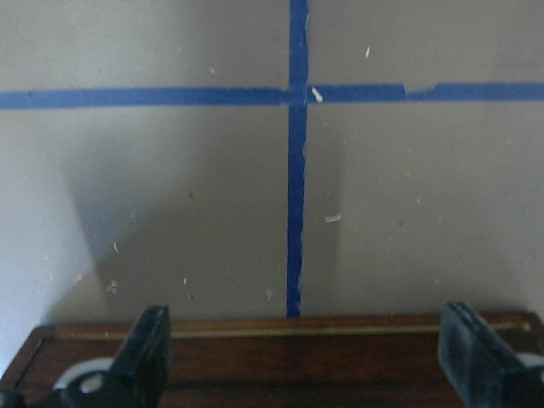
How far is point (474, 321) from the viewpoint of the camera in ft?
0.415

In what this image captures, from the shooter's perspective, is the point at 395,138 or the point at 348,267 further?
the point at 348,267

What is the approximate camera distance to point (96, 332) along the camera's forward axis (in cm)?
31.3

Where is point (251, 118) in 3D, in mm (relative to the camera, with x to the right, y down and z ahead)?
(-11, -46, 242)

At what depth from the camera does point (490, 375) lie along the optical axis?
0.353 ft

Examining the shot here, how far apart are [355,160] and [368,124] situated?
0.022m

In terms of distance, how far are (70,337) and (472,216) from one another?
0.909 feet

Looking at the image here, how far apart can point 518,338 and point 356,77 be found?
20.2 centimetres

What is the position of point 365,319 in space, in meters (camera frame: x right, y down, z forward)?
(0.064, 0.079, 0.310)

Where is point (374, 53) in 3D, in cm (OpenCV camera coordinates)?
(5.1, -7.5, 22.3)

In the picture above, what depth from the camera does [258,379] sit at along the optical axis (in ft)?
0.903

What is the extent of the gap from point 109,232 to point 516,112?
24.5 cm

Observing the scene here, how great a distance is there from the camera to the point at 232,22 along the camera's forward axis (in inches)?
8.54

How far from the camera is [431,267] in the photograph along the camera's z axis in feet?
0.956

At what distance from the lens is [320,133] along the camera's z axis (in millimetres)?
246

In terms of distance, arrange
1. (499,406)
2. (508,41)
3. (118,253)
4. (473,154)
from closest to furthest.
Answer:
(499,406)
(508,41)
(473,154)
(118,253)

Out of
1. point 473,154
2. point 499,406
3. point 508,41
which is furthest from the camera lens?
point 473,154

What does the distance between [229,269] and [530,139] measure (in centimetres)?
19.3

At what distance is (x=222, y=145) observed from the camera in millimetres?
250

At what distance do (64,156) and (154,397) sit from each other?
17.7 centimetres

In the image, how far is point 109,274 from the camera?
0.299m

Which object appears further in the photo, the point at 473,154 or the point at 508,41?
the point at 473,154

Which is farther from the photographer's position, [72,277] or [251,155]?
[72,277]
